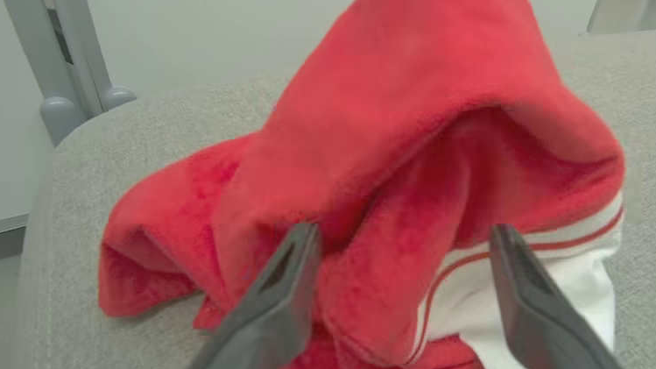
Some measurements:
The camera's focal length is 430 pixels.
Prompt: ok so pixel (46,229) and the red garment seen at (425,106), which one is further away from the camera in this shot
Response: pixel (46,229)

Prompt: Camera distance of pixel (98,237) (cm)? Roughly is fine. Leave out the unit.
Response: 24

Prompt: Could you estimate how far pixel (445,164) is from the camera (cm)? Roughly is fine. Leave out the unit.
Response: 11

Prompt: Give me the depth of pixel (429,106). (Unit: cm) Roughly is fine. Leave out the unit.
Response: 10

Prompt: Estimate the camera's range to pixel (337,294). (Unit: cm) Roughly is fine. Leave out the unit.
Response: 12

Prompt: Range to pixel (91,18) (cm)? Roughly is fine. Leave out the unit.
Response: 55

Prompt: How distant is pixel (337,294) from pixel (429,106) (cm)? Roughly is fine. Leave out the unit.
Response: 5

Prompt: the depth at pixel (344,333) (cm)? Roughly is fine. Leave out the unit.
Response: 11

